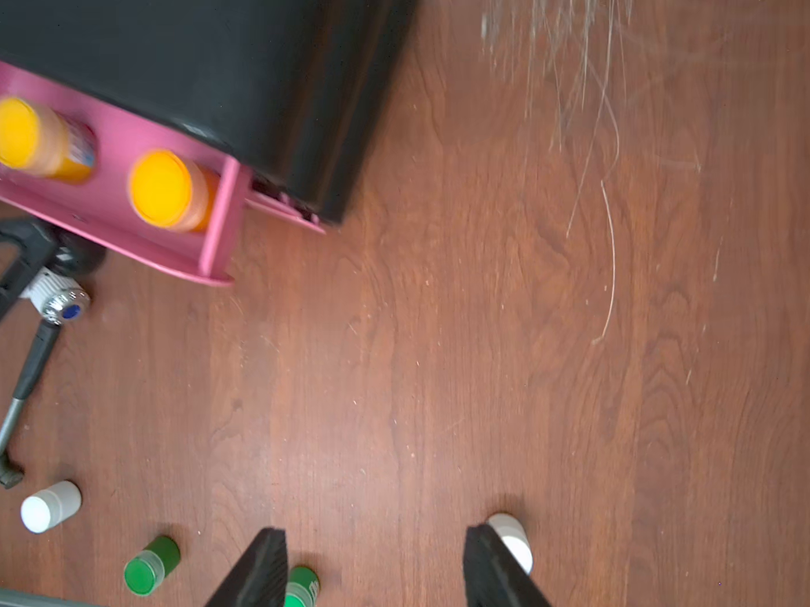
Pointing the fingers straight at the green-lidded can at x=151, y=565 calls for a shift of eight inches left and ten inches down.
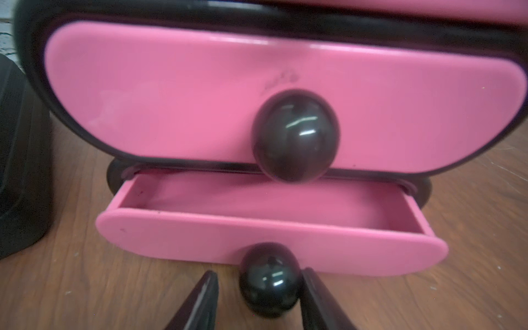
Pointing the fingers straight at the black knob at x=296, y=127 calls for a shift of zero inches right and three inches up.
